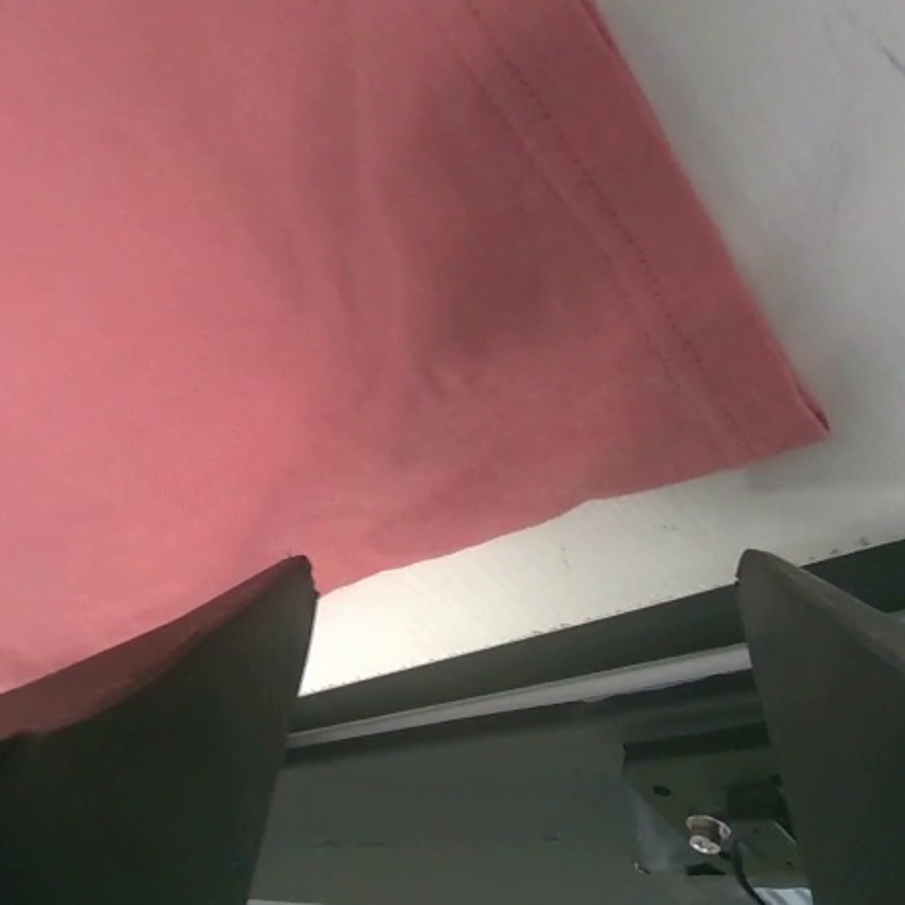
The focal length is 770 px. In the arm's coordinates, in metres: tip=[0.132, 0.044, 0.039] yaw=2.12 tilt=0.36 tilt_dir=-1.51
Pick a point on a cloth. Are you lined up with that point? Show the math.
Cloth: pixel (358, 284)
Where the gripper would land: (571, 463)
Error right in the image ≈ -0.048 m
Error up in the image ≈ 0.036 m
Image right, in the arm's axes = (cos(yaw), sin(yaw)) = (cos(2.12), sin(2.12)) = (-0.522, 0.853)
Image up, in the arm's axes = (-sin(yaw), cos(yaw)) = (-0.853, -0.522)
Move = error right × image right + error up × image up = -0.048 × (-0.522, 0.853) + 0.036 × (-0.853, -0.522) = (-0.006, -0.060) m
Goal = tip + move = (0.132, 0.044) + (-0.006, -0.060) = (0.126, -0.016) m
Length of the move = √((-0.006)² + (-0.060)²) = 0.060 m
Lined up (within 0.02 m)? 0.060 ≥ 0.02, so no
